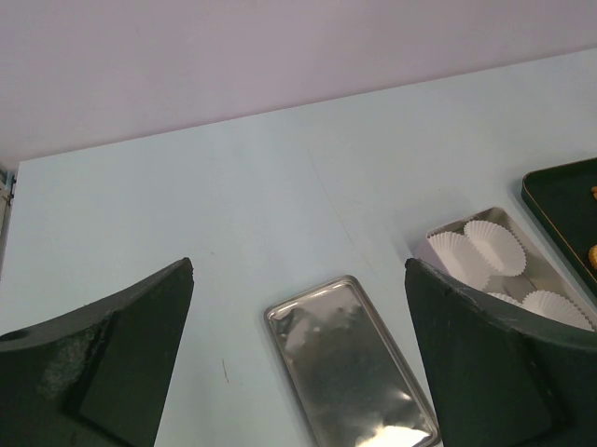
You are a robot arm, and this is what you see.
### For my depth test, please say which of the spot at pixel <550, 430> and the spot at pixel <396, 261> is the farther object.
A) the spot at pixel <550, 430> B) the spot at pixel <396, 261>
B) the spot at pixel <396, 261>

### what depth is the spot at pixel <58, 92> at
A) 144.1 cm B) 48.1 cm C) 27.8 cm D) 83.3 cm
B) 48.1 cm

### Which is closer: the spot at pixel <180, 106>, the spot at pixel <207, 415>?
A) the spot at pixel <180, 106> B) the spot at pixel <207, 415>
B) the spot at pixel <207, 415>

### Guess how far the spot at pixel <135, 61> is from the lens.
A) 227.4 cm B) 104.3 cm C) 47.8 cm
C) 47.8 cm

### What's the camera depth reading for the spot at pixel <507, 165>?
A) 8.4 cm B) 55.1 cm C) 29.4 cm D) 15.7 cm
B) 55.1 cm

